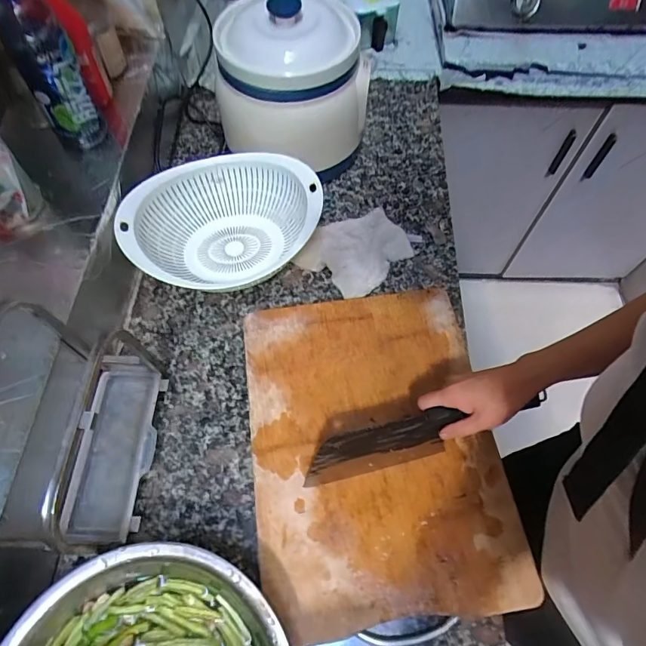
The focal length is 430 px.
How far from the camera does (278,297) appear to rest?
636 millimetres

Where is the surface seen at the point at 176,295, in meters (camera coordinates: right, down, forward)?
(-0.217, -0.041, 0.643)

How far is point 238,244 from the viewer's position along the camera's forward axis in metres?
0.670

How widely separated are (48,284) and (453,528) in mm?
545

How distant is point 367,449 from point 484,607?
0.643 feet

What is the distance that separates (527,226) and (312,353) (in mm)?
950

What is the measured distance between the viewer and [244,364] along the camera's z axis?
0.596m

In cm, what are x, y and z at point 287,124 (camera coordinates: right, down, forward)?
(-5.3, -29.9, 65.5)

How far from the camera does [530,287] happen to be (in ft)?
4.881

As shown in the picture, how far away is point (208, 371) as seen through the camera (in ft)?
1.927

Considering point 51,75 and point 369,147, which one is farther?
point 369,147

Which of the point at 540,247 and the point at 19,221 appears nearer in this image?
the point at 19,221

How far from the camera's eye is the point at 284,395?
0.550 meters

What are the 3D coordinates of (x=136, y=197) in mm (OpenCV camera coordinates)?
(-260, -176, 607)

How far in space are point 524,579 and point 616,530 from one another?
200mm

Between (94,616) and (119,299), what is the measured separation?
398 mm

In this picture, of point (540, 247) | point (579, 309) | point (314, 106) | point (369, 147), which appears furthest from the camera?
point (579, 309)

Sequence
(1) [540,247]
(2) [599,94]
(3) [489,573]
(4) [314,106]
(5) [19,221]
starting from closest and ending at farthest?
(3) [489,573]
(5) [19,221]
(4) [314,106]
(2) [599,94]
(1) [540,247]

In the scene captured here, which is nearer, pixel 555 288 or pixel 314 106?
pixel 314 106

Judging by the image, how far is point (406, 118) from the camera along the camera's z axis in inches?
32.23

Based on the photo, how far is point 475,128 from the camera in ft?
3.036

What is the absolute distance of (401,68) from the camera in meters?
0.902

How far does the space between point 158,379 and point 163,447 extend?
8.5 centimetres
